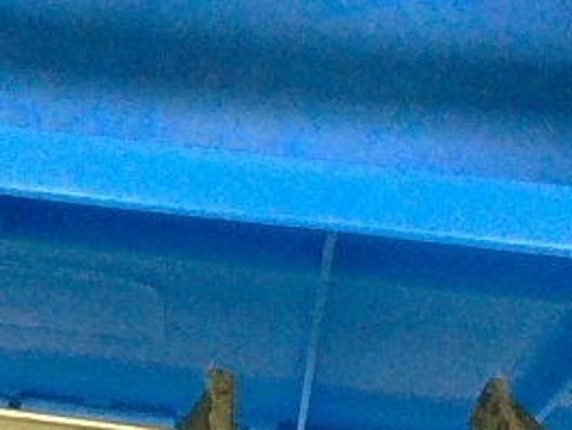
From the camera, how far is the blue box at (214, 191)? Roughly 15.7 centimetres
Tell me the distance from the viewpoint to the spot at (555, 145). Roughly 37.1 centimetres
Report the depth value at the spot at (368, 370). Roughly 22.4 centimetres
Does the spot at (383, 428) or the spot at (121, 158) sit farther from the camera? The spot at (383, 428)
